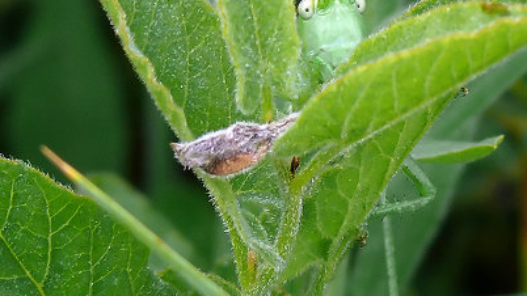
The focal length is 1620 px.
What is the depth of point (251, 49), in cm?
14.1
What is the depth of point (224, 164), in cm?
13.5
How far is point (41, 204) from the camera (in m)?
0.149
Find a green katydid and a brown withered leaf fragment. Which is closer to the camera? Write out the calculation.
Green katydid: pixel (323, 5), depth ~ 15.6 cm
Brown withered leaf fragment: pixel (231, 147), depth ~ 13.5 cm
Compare the depths: 13.5 < 15.6
Answer: brown withered leaf fragment
